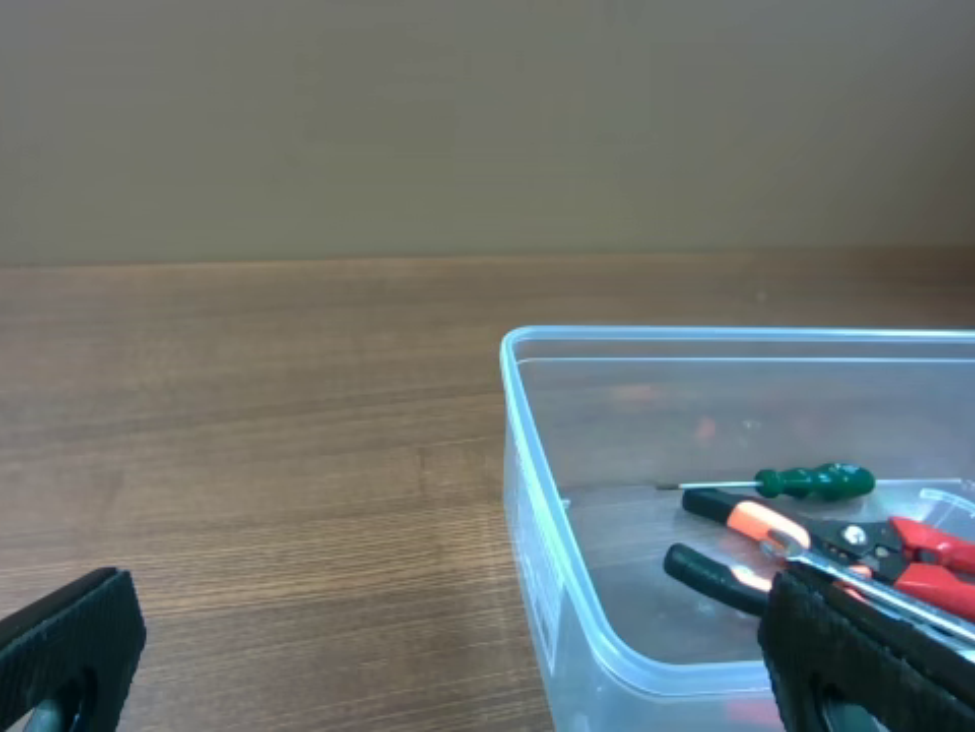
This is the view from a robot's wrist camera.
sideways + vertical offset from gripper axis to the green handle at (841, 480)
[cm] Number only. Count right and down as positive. [+21.5, +14.6]
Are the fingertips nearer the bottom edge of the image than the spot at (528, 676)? no
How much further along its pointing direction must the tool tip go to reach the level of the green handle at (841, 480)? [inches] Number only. 9.1
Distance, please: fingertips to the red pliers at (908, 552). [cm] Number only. 32.9
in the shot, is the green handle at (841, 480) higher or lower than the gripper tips higher
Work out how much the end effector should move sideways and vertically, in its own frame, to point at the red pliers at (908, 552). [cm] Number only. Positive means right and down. [+22.6, +15.4]
